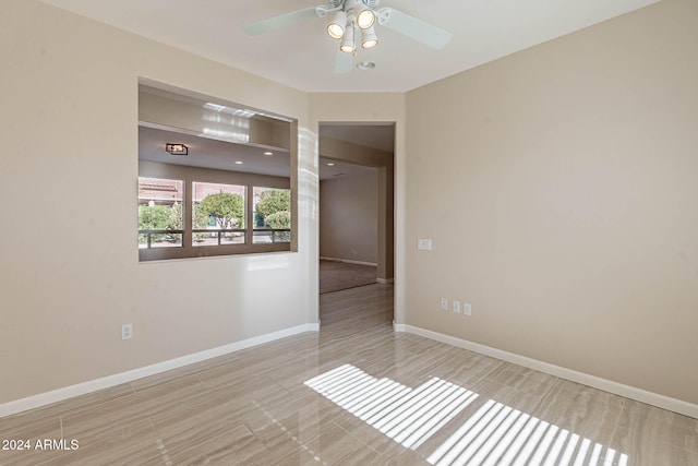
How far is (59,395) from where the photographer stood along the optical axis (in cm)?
226

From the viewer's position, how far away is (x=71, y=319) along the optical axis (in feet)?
7.63

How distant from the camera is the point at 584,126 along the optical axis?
8.13ft

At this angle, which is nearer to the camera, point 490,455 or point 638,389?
point 490,455

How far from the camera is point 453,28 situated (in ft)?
8.07

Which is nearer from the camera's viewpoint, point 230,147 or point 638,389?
point 638,389

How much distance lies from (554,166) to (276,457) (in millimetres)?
2896

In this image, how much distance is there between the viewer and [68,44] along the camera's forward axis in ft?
7.52

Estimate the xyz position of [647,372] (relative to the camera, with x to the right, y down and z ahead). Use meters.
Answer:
(2.11, 0.99, 2.24)

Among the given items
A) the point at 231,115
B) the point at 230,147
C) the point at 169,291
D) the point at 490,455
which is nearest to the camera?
the point at 490,455

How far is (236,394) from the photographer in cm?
236

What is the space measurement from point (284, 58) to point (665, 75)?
293 centimetres

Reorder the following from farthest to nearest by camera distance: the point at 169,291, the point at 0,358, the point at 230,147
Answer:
the point at 230,147
the point at 169,291
the point at 0,358

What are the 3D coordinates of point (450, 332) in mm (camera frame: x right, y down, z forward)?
(1081, 1052, 3354)

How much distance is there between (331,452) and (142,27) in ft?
10.9

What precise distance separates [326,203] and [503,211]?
27.2 feet

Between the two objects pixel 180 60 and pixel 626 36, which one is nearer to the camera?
pixel 626 36

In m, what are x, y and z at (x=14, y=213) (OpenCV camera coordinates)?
(-2.24, -0.13, 2.12)

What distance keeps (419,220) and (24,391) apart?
3560 mm

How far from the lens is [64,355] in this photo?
7.53 feet

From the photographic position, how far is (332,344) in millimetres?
3359

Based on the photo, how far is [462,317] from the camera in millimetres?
3254

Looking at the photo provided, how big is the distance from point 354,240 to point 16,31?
835cm
